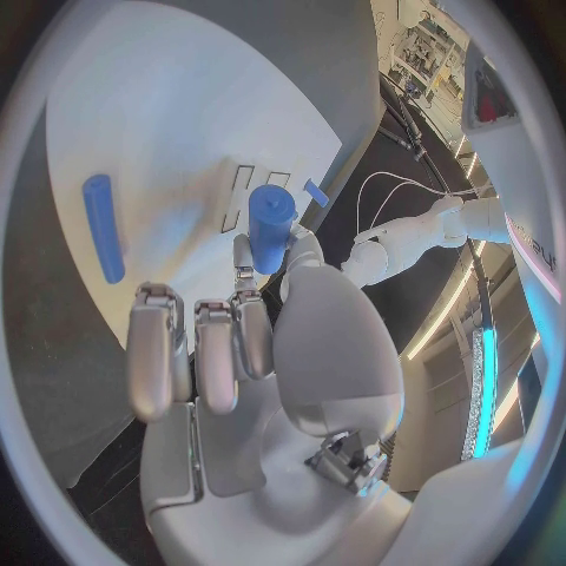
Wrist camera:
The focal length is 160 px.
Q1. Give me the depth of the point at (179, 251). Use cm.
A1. Approximately 12.8 cm.

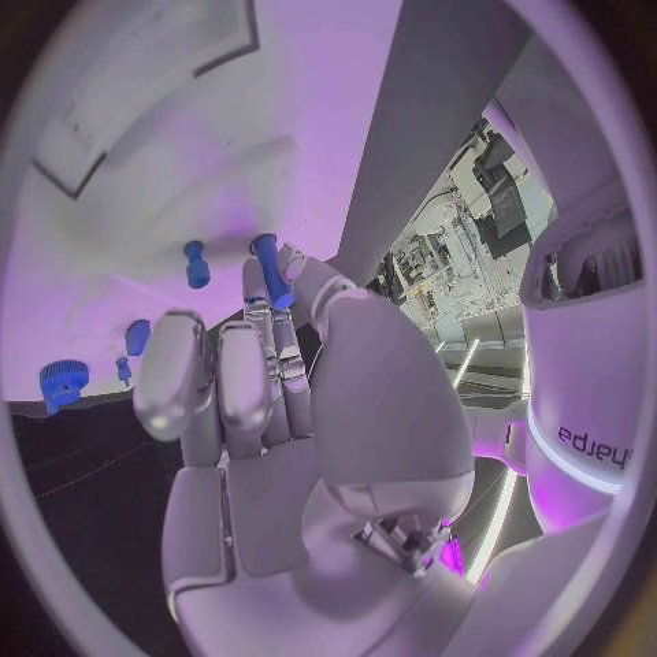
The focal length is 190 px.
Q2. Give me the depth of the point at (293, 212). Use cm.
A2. Approximately 13.2 cm.

